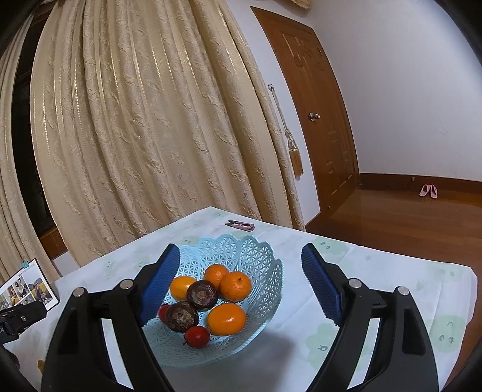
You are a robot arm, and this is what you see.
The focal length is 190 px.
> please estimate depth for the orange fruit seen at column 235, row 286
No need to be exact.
The range from the camera to the orange fruit seen at column 235, row 286 is 20 cm.
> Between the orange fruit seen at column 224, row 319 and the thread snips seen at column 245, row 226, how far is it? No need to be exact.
The real-world distance between the thread snips seen at column 245, row 226 and the orange fruit seen at column 224, row 319 is approximately 26 cm.
